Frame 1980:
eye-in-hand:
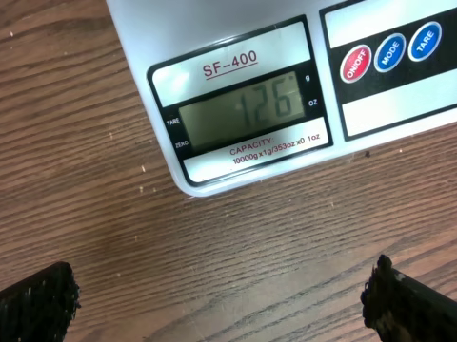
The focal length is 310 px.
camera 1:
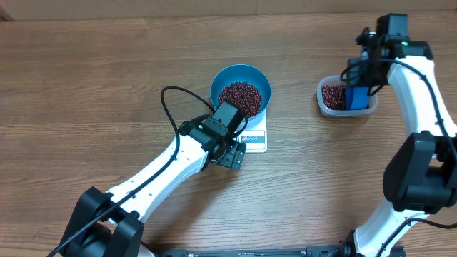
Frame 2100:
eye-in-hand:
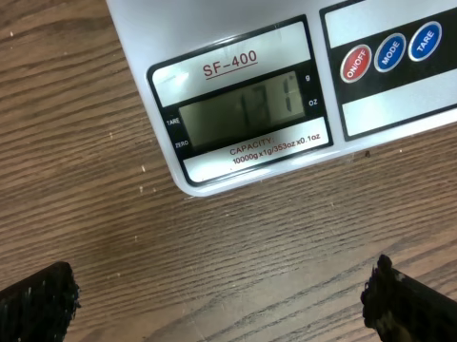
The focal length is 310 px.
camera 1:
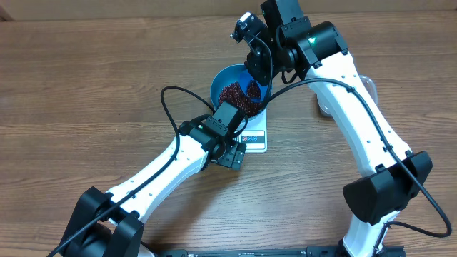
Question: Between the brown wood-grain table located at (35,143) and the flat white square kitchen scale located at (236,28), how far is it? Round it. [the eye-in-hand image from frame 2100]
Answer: ~11 cm.

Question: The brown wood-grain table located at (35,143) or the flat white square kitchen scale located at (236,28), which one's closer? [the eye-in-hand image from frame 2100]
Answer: The flat white square kitchen scale.

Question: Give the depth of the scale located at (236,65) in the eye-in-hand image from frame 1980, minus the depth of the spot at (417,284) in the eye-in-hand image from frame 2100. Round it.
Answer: 5 cm.

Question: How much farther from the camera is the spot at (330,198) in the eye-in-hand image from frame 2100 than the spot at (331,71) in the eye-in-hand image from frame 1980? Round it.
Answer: 3 cm.

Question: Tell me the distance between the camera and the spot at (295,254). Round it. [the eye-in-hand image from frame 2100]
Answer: ~17 cm.

